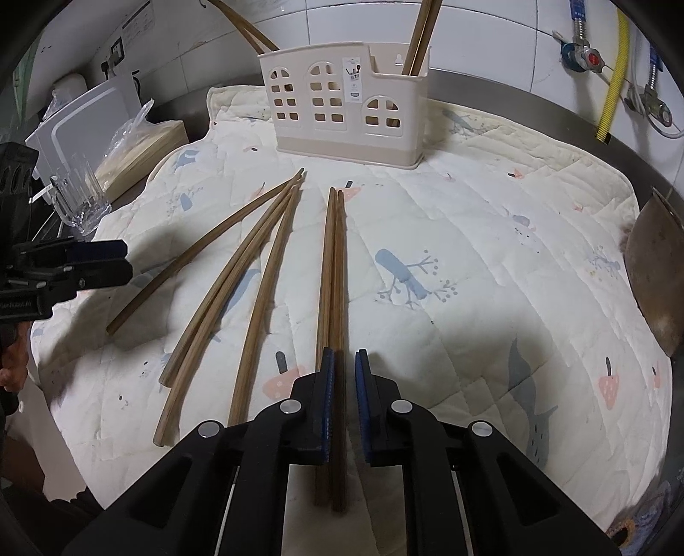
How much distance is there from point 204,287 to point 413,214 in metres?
0.175

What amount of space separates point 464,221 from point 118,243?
300mm

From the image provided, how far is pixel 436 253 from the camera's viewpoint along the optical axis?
0.590ft

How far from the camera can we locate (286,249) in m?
0.191

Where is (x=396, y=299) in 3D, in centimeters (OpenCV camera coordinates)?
(3.4, 0.5, 15.9)

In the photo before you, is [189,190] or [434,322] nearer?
[434,322]

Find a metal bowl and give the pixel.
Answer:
[659,265]

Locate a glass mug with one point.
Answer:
[80,201]

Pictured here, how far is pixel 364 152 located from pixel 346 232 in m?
0.130

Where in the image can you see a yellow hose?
(617, 77)

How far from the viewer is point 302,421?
7.2 centimetres

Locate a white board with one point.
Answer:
(85, 123)

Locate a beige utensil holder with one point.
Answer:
(342, 107)

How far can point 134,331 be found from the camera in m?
0.154

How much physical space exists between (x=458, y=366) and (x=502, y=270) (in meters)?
0.089

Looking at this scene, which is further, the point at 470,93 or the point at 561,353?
the point at 470,93

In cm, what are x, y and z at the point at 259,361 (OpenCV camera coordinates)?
(-4.5, 3.9, 13.7)

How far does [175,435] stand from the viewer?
108mm

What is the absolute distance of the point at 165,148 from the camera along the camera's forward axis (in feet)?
1.287

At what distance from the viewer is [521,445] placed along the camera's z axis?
0.094 meters

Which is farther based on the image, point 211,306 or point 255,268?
point 255,268

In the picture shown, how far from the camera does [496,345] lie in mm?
132
